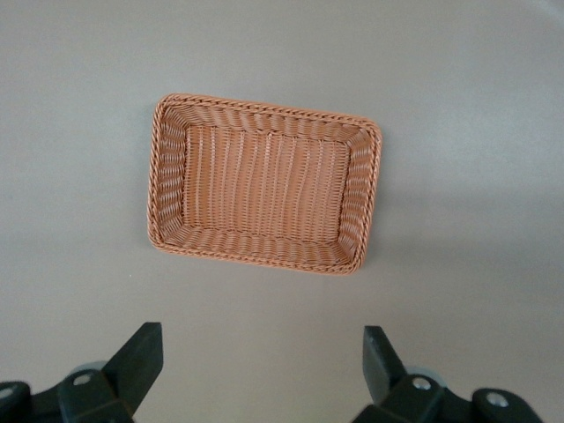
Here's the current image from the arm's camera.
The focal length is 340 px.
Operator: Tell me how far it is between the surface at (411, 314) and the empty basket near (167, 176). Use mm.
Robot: 480
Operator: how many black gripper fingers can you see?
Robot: two
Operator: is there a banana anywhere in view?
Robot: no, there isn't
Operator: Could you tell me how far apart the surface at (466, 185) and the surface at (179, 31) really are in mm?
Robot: 532
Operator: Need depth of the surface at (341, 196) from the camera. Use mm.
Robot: 579
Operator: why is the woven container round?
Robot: it's actually rectangular with rounded corners, not round.
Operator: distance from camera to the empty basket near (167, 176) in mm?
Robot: 548
